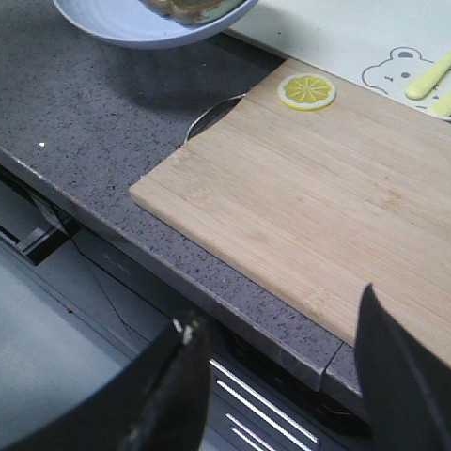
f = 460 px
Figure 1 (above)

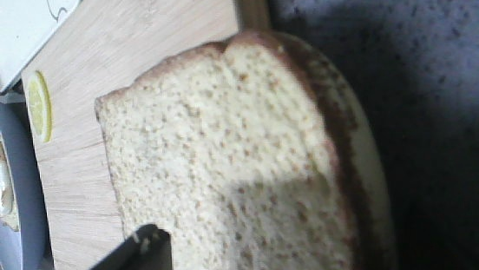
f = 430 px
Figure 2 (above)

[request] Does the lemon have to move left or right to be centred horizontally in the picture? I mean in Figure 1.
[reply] left
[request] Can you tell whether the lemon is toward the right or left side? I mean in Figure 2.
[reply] left
